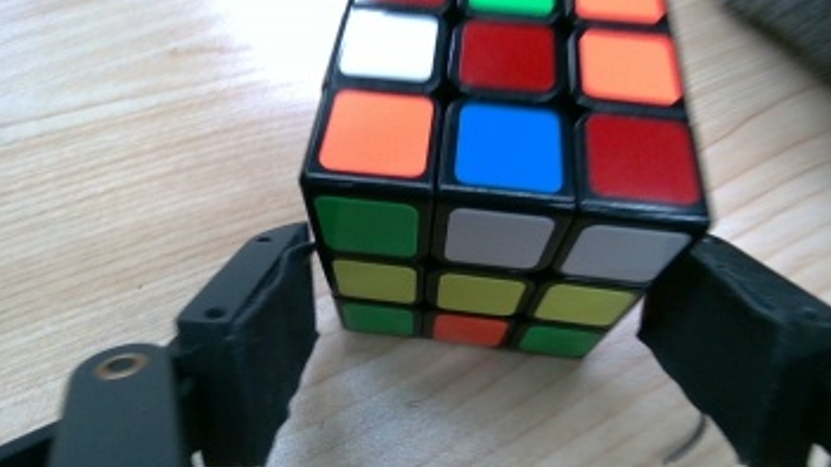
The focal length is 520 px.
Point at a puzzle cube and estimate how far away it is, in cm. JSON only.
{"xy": [507, 167], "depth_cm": 6.4}
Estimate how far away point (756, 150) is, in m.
0.15
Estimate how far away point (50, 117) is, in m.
0.15
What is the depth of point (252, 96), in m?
0.15
